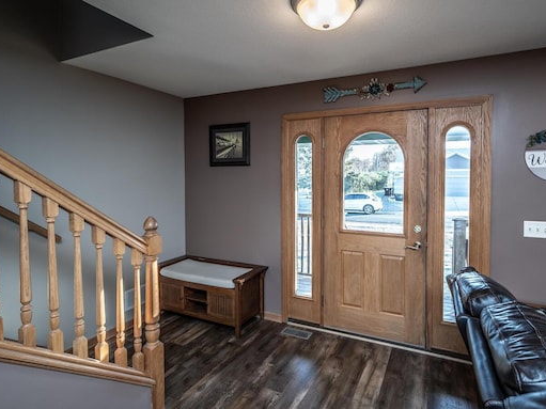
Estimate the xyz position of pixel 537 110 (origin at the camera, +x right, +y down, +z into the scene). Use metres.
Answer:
(1.90, -0.67, 2.19)

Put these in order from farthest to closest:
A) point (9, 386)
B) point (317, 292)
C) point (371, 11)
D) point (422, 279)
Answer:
point (317, 292) → point (422, 279) → point (371, 11) → point (9, 386)

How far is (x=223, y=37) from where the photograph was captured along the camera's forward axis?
2.14m

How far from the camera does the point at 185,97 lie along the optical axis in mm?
3756

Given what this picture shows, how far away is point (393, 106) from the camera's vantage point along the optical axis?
8.76 ft

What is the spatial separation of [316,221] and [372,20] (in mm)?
1753

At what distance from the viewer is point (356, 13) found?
69.7 inches

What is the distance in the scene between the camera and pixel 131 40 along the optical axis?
7.17 ft

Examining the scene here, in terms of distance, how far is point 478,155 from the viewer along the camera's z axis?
93.9 inches

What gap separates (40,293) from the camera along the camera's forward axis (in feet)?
8.37

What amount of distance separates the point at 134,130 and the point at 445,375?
3.42 m

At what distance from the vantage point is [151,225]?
6.19 feet

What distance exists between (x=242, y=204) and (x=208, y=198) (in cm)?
45

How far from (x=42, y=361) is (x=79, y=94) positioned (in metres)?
2.19

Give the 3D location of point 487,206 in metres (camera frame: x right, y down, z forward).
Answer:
(1.64, 0.02, 2.36)

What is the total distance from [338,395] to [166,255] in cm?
233

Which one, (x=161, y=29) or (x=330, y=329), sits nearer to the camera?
(x=161, y=29)

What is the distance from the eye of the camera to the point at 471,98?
237 centimetres

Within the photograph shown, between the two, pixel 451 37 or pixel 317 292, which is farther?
pixel 317 292

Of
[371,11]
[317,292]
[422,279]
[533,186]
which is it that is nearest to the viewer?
[371,11]

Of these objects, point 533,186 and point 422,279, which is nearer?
point 533,186

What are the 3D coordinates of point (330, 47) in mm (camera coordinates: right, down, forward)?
(410, -1106, 2245)

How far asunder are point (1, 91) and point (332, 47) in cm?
231
